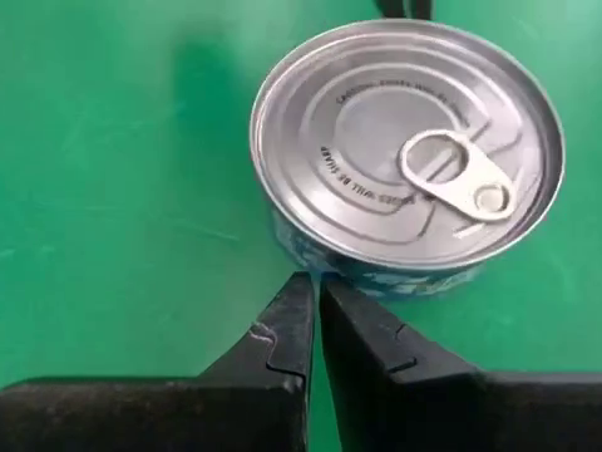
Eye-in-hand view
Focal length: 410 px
Query: Guess how far pixel (178, 116) is from the lens. Measure in inches.
Result: 6.3
Query: How far is pixel (388, 183) from where the picture was taken in inches?
Result: 4.2
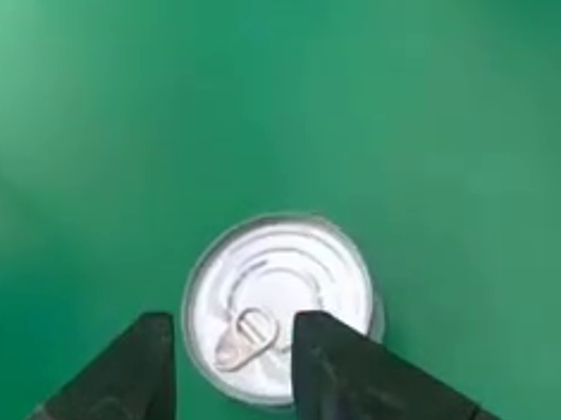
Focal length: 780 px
Query: Guess how far pixel (151, 115) is from the lens. Measure in inches.
Result: 17.5
Query: How far is pixel (125, 29) from where the picture was taken in inches?
Result: 18.9
